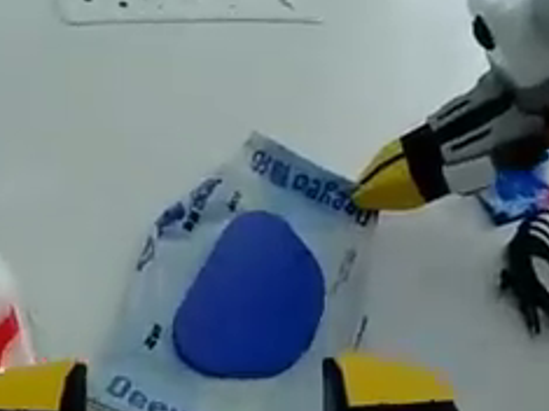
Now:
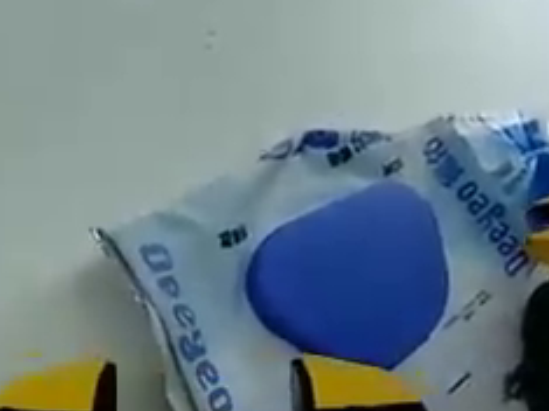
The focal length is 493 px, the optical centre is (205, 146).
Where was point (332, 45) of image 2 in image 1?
[365, 95]
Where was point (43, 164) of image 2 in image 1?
[224, 153]
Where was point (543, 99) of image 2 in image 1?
hidden
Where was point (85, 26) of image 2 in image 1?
[228, 88]
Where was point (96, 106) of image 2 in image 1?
[244, 127]
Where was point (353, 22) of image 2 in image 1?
[378, 80]
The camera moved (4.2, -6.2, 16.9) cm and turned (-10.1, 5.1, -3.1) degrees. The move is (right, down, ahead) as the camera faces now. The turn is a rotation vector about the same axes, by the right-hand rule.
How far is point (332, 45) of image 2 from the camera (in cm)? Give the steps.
Match in image 1: (365, 95)
Lens distortion: too large to triangulate
Estimated depth ~ 28.3 cm
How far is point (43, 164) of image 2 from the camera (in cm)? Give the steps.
Match in image 1: (224, 153)
Lens distortion: too large to triangulate
Estimated depth ~ 16.9 cm
